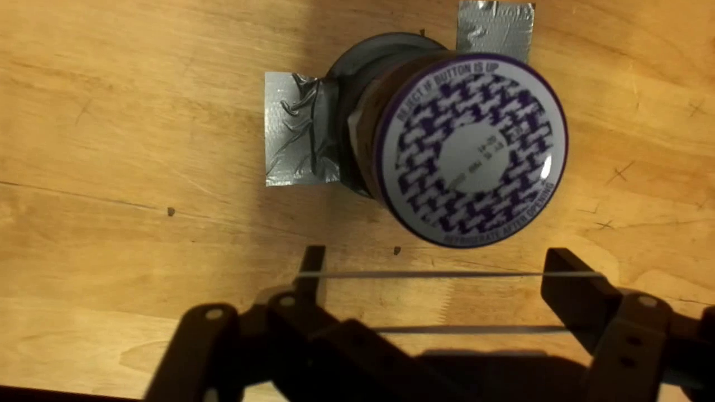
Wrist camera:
Q: Depth-wise, point x=475, y=19 or point x=598, y=378: which comes first?
A. point x=598, y=378
B. point x=475, y=19
A: A
Q: Depth-wise, point x=667, y=329 or point x=613, y=123: which comes first?
A. point x=667, y=329
B. point x=613, y=123
A: A
Q: Depth-wise, point x=456, y=378 or point x=75, y=164: which comes first?
A. point x=456, y=378
B. point x=75, y=164
A: A
Q: Is point x=9, y=61 out past 90 millimetres from the camera?
A. No
B. Yes
A: B
Q: Length of the straight line joining point x=475, y=19 and point x=75, y=164?
A. 379 millimetres
B. 844 millimetres
C. 254 millimetres
D. 565 millimetres
A: C
Q: What distance is there between point x=598, y=378 and point x=456, y=378?
A. 16 millimetres
B. 27 millimetres
C. 10 millimetres
A: B
